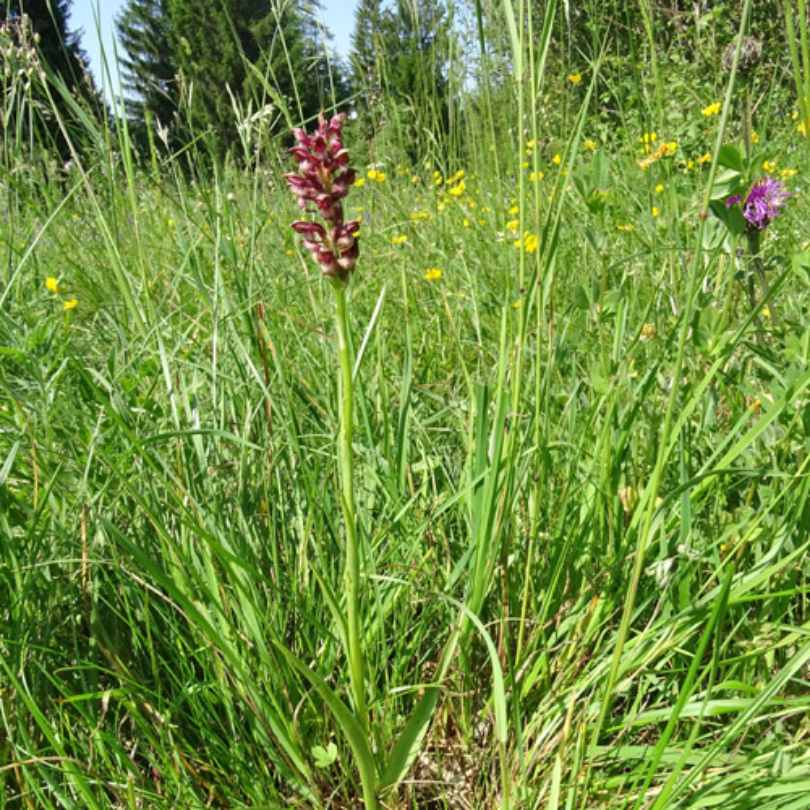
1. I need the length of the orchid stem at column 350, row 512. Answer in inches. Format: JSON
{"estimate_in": 8.7}
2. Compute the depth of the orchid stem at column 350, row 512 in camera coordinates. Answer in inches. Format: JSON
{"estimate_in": 18.0}
